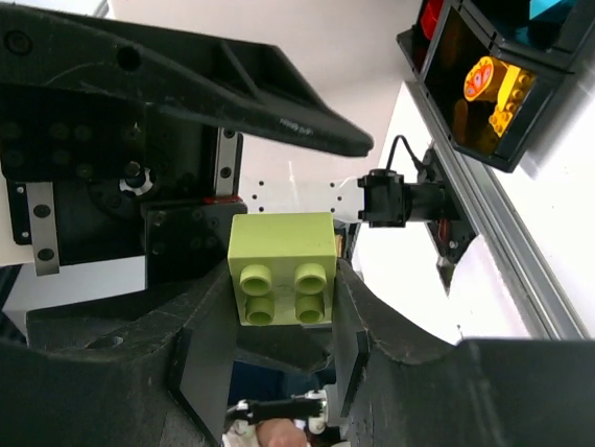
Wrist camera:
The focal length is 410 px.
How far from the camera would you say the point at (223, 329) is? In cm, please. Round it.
11 centimetres.

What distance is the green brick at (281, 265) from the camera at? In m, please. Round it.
0.12 metres.

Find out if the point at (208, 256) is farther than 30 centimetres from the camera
Nope.

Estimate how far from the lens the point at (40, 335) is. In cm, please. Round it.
17 centimetres.

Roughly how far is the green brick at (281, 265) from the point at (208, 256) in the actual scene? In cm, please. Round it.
9 centimetres.

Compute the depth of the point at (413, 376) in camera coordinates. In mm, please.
46 millimetres.

